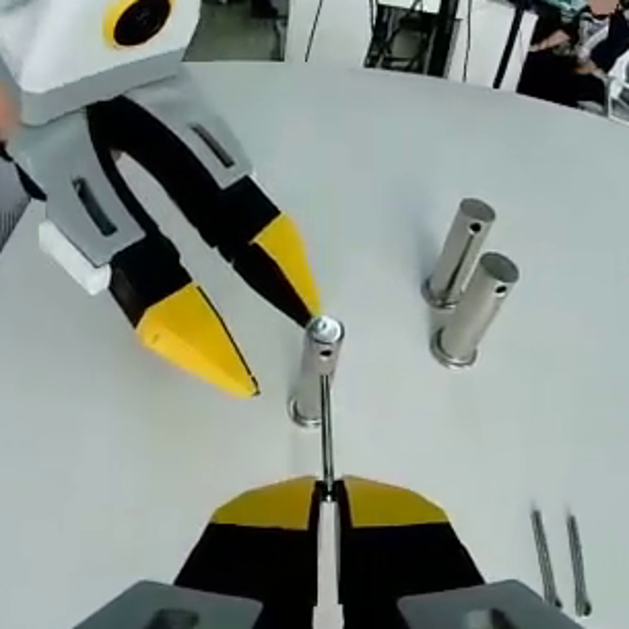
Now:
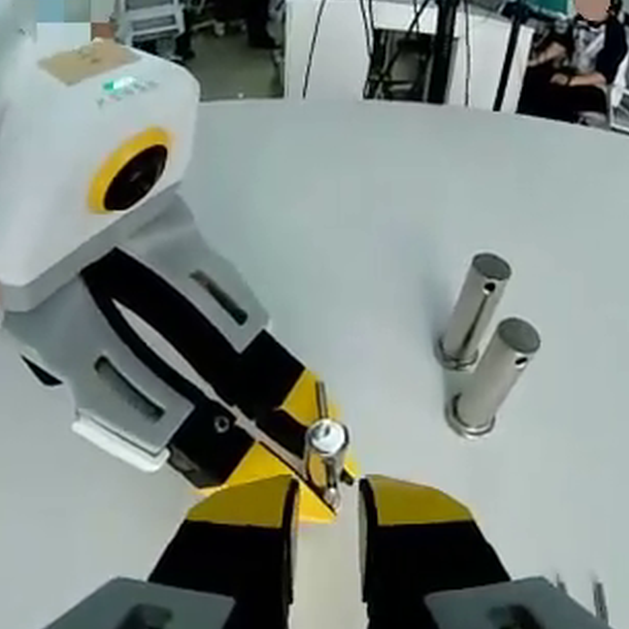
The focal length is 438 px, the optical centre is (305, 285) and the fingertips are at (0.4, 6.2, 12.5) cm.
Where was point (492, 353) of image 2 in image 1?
[474, 286]
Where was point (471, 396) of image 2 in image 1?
[454, 330]
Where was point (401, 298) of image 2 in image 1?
[392, 242]
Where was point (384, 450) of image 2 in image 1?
[373, 373]
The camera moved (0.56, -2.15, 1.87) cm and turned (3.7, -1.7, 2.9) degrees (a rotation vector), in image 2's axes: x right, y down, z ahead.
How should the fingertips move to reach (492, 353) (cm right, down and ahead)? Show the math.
Match in image 1: (474, 286)
Lens distortion: too large to triangulate
Estimated depth ≈ 16.8 cm
Right of the camera ≈ 7.7 cm
Down from the camera ≈ 2.8 cm
From the fingertips = (right, down, depth) − fingertips = (7.7, 2.8, 16.8) − (0.4, 6.2, 12.5) = (7.3, -3.4, 4.3) cm
Would closing now pinch that exact spot? no
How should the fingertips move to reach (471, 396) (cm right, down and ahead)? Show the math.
Match in image 1: (454, 330)
Lens distortion: too large to triangulate
Estimated depth ≈ 18.6 cm
Right of the camera ≈ 7.6 cm
Down from the camera ≈ 5.1 cm
From the fingertips = (right, down, depth) − fingertips = (7.6, 5.1, 18.6) − (0.4, 6.2, 12.5) = (7.2, -1.1, 6.1) cm
Would closing now pinch that exact spot? no
